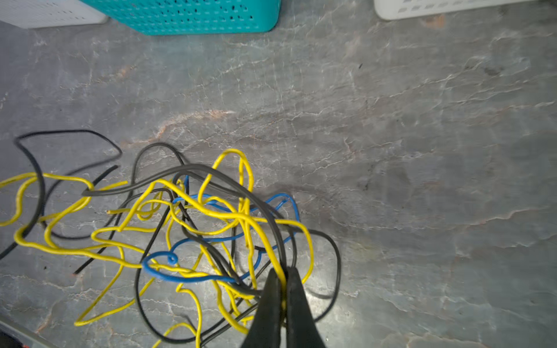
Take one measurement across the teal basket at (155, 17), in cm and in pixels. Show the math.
Physical size ≈ 19.4 cm
Edge pixels: (112, 17), (278, 17)
Apparent size = 278 - 112 = 166 px
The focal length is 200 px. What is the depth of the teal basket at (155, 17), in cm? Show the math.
Distance from the camera = focal length * physical size / apparent size = 200 * 19.4 / 166 = 23.4 cm
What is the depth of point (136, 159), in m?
0.25
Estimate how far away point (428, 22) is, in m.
0.19
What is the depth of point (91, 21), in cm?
28.4
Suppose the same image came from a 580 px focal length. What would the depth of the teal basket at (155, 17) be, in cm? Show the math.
Distance from the camera = focal length * physical size / apparent size = 580 * 19.4 / 166 = 67.8 cm
